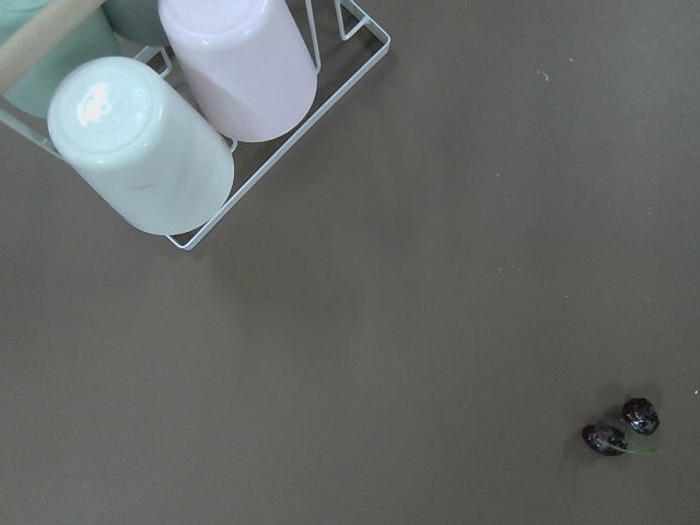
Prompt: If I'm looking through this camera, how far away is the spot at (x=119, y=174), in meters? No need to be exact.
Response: About 0.23 m

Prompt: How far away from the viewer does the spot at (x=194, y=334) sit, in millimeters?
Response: About 379 mm

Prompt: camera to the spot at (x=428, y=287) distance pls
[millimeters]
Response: About 389 mm

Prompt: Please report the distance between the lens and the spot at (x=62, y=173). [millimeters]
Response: About 387 mm

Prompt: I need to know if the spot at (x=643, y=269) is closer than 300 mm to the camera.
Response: No

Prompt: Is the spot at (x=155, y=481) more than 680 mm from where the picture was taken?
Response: No

